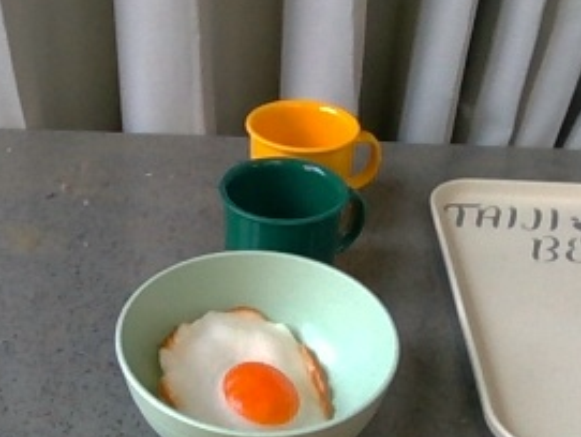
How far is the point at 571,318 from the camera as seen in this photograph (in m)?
0.50

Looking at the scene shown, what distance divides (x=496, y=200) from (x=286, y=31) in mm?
201

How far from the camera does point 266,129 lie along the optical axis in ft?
1.95

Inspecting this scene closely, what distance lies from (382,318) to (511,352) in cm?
10.5

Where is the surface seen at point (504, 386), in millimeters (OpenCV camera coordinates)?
(109, 86, 446)

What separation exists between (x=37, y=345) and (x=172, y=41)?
0.28 m

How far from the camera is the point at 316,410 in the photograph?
405 millimetres

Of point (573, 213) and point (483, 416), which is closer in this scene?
point (483, 416)

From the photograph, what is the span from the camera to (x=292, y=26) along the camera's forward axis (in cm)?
64.5

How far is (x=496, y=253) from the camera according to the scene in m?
0.55

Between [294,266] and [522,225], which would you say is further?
[522,225]

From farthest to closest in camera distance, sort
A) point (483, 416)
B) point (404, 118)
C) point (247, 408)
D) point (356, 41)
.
point (404, 118) → point (356, 41) → point (483, 416) → point (247, 408)

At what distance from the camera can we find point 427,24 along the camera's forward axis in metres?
0.64

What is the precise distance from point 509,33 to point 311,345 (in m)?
0.32

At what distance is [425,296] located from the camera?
512 millimetres

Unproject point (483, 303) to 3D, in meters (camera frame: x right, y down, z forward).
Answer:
(0.112, 0.050, 0.507)

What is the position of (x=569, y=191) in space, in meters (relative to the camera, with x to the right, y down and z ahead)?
(0.194, -0.018, 0.616)

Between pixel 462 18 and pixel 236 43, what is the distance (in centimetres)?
16.9

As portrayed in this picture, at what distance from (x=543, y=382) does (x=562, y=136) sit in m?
0.31

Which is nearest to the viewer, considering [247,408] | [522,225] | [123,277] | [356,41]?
[247,408]

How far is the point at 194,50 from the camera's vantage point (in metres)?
0.64

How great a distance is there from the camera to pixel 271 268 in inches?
17.44

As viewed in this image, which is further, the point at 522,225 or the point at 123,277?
the point at 522,225
